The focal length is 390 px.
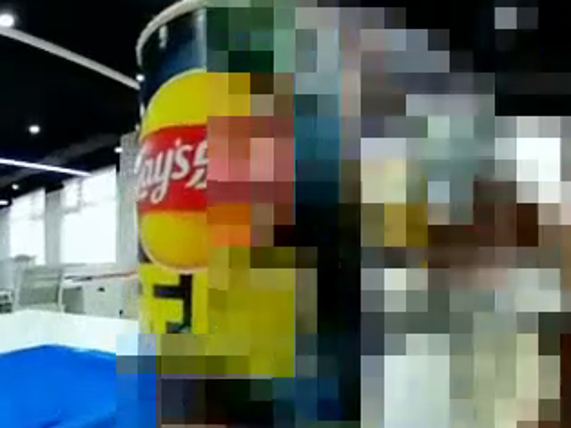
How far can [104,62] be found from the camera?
294.9 centimetres

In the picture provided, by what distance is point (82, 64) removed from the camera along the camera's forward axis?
2877 mm

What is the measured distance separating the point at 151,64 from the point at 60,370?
0.256m

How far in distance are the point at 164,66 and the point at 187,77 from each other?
0.013 meters

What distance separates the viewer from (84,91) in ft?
11.348

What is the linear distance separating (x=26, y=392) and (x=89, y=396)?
0.185ft

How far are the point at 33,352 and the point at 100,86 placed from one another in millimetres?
3893

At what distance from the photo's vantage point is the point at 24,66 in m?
2.725

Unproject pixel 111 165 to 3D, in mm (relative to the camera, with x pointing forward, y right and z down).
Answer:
(4849, -2343, -745)

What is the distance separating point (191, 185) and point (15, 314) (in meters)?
1.132

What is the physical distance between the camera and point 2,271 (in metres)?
2.057

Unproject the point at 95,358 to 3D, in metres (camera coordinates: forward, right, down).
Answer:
(0.241, -0.141, 0.101)

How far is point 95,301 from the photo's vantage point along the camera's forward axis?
2.654 meters

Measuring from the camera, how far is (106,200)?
187.41 inches

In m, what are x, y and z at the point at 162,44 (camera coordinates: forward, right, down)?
(0.128, -0.043, -0.065)

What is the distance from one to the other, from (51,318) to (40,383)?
2.466 feet

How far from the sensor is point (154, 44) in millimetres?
130

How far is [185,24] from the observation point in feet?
0.408
